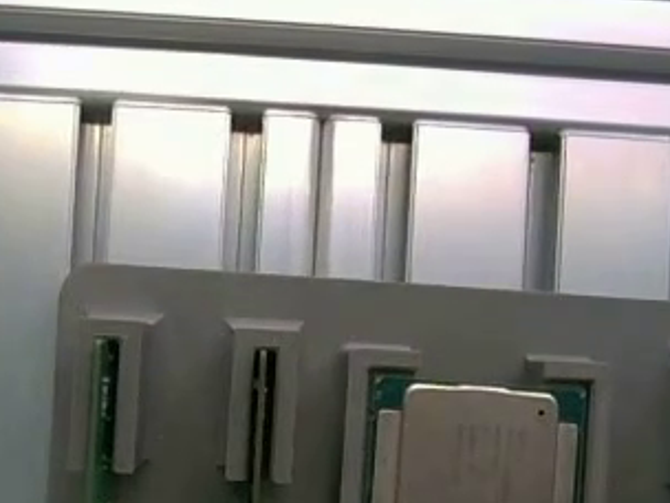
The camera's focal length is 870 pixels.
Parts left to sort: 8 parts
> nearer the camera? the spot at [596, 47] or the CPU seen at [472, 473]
the CPU seen at [472, 473]
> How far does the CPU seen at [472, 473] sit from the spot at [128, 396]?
8.4 cm
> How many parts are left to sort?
There are 8 parts left to sort.
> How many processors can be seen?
There is one processor in view.
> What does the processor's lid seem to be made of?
Silvery metal
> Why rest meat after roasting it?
Resting lets the juices settle back through the meat, so fewer run out when it is cut.
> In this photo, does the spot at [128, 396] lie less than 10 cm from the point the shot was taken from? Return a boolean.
false
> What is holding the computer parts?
They sit in slots in a grey holder.
